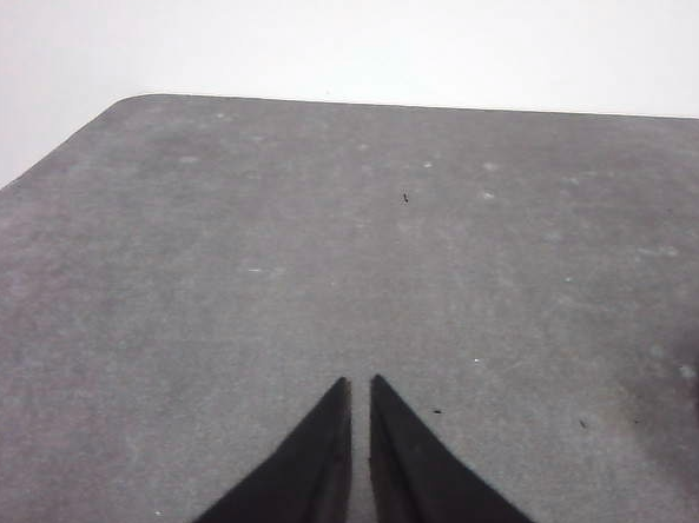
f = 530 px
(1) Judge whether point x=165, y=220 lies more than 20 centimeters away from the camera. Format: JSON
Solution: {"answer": true}
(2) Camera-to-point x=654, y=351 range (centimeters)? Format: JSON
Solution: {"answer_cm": 31.6}
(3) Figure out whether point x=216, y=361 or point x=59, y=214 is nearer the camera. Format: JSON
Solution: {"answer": "point x=216, y=361"}
